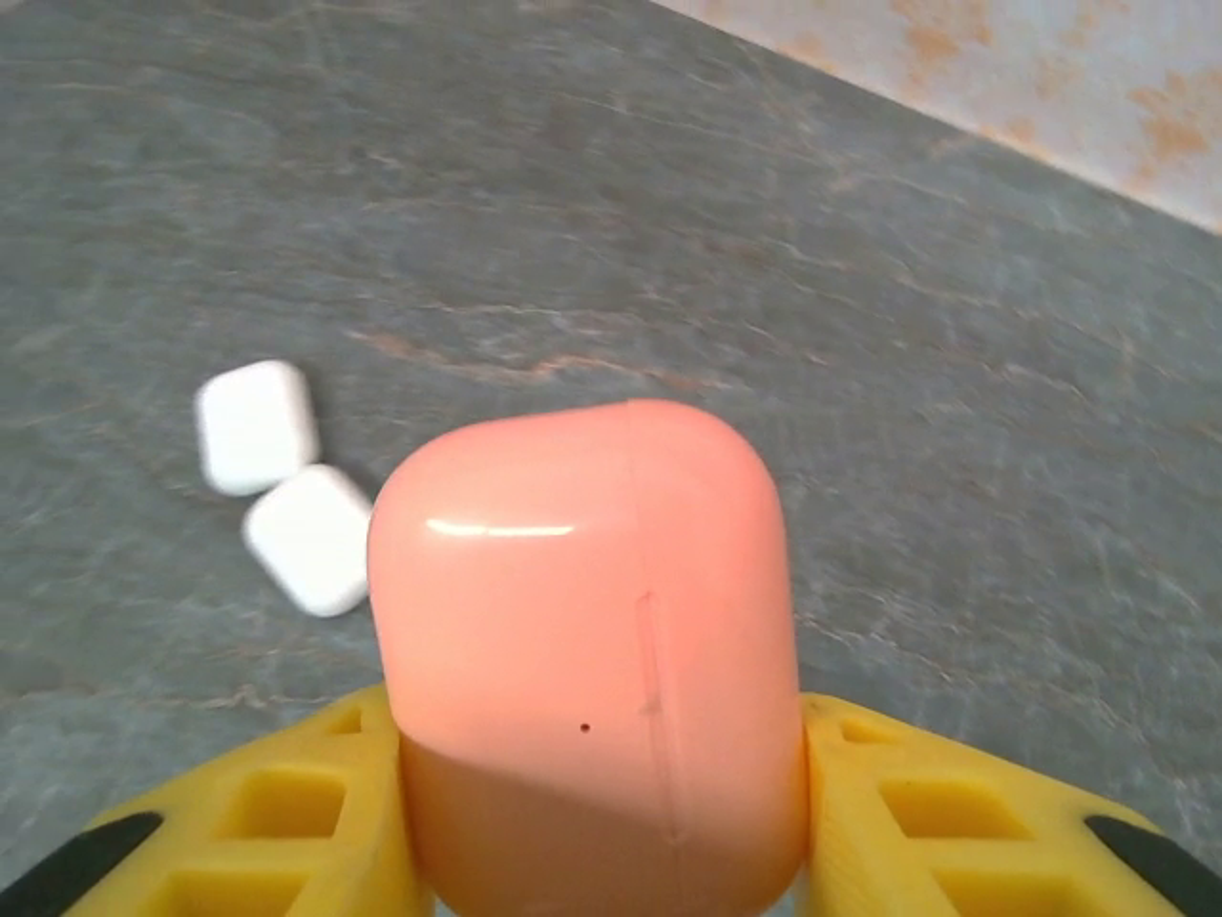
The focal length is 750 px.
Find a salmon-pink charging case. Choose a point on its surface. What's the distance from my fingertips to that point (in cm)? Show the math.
Where the fingertips would meet: at (621, 733), depth ≈ 9.3 cm
Salmon-pink charging case: at (579, 574), depth ≈ 7.1 cm
Forward = object depth - fingertip depth = 7.1 - 9.3 = -2.2 cm
Right of the fingertips ≈ -0.4 cm
Down from the fingertips ≈ -2.4 cm
Distance = sqrt(forward^2 + right^2 + down^2) = sqrt((-2.2)^2 + (-0.4)^2 + (-2.4)^2) = 3.3 cm
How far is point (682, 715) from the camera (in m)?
0.071
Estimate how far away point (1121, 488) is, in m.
0.324
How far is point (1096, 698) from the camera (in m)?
0.280
